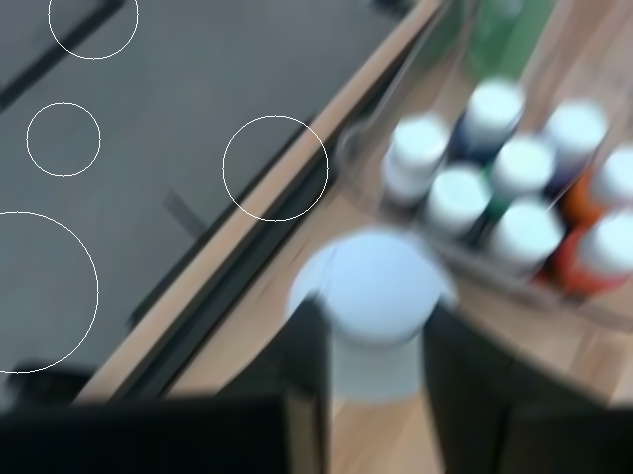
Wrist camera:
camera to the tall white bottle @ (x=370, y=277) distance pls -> 9.8 centimeters
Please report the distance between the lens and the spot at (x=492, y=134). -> 20.6 centimeters
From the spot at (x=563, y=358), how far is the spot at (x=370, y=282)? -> 22.1 centimeters
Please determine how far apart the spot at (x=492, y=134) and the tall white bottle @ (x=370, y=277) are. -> 14.5 centimeters
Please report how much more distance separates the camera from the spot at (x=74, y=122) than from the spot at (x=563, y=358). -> 114.5 centimeters
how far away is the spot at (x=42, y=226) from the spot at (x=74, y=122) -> 35.5 centimeters
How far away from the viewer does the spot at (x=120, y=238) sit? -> 123.2 centimeters
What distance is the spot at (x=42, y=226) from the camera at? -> 126.7 centimeters
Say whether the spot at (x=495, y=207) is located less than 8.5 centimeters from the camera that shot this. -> no
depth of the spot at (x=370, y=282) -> 9.7 centimeters
